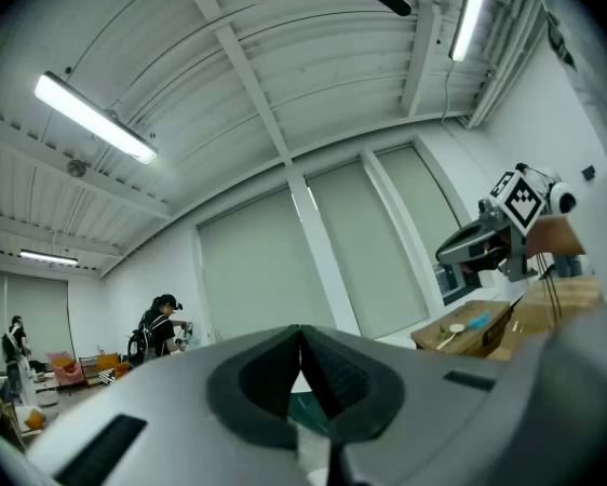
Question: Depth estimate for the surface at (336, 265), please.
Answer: 5.5 ft

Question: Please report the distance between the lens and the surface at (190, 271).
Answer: 6.6 ft

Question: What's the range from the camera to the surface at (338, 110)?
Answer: 5.2 ft

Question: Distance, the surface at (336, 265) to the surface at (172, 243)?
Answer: 8.3 ft

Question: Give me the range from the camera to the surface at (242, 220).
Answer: 7.2 ft

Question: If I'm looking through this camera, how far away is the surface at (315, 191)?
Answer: 6.8 ft

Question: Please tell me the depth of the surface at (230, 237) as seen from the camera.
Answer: 7.1 ft

